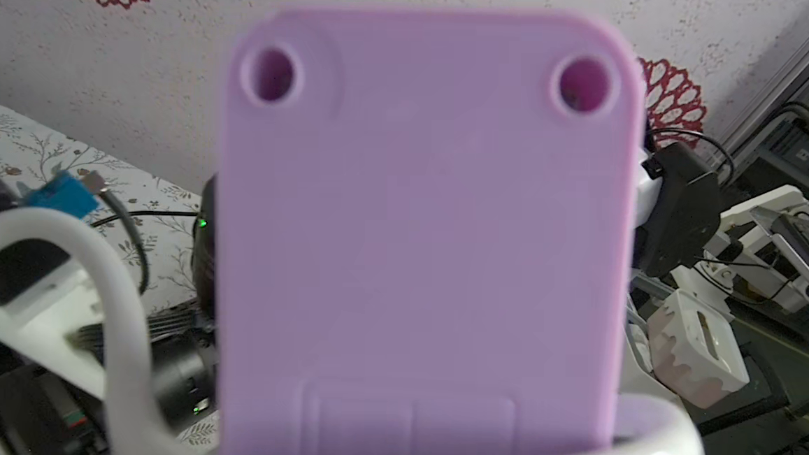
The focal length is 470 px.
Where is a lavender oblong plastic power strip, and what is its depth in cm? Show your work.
Pixel: (423, 204)
Opposite edges: (217, 240), (630, 243)
Size in the image = √((630 − 217)² + (243 − 240)²) = 413 px
Real size ≈ 4.9 cm
Distance from the camera = focal length × real size / size in the image = 470 × 4.9 / 413 = 5.6 cm
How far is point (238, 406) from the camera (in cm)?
6.0
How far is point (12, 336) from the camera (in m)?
0.15
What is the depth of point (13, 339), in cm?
14.8
